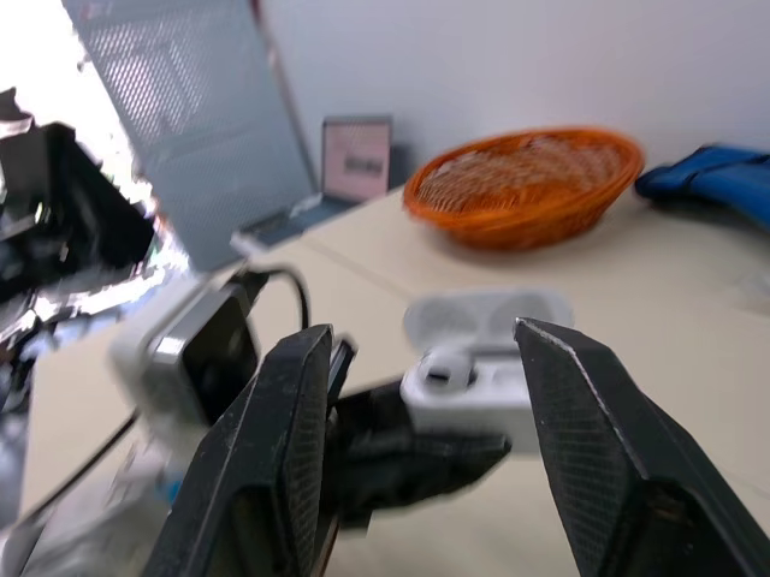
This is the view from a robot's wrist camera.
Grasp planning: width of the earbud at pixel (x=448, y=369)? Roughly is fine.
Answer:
approximately 2 cm
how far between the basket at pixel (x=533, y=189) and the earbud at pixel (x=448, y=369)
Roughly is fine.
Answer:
approximately 54 cm
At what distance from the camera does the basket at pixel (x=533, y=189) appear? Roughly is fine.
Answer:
approximately 63 cm
